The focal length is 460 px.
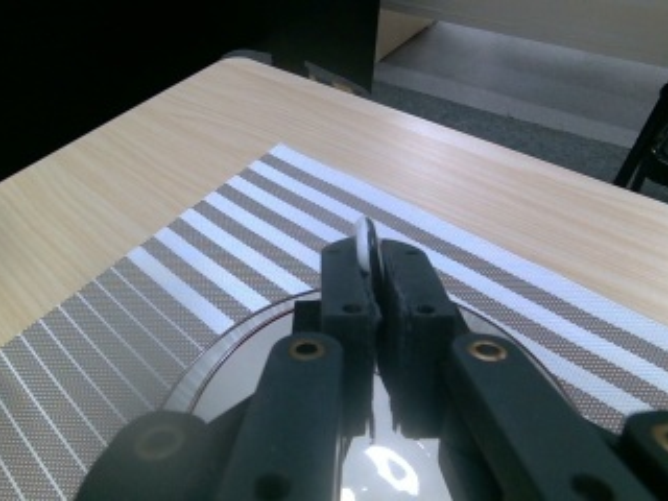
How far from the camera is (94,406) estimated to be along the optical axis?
0.234 m

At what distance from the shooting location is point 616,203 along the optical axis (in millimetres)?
300

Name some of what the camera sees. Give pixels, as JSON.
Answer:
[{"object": "spoon", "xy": [364, 239]}]

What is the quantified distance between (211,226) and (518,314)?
205 millimetres

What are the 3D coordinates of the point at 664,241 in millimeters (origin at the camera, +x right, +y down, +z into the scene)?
(201, -6, 276)

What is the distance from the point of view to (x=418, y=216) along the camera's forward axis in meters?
0.306

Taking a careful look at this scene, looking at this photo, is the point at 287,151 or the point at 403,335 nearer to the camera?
the point at 403,335

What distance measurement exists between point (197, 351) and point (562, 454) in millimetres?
227

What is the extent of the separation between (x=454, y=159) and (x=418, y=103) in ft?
4.451

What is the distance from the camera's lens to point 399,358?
0.268 ft

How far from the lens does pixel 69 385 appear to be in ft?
0.797

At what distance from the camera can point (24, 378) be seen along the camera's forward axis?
0.813 ft

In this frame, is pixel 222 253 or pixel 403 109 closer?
pixel 222 253

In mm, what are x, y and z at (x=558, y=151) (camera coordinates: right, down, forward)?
(674, -298, 1362)

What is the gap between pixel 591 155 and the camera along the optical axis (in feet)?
4.400

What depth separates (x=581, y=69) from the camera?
5.408ft

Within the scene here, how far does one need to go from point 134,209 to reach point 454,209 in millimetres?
231

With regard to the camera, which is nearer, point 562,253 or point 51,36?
point 562,253
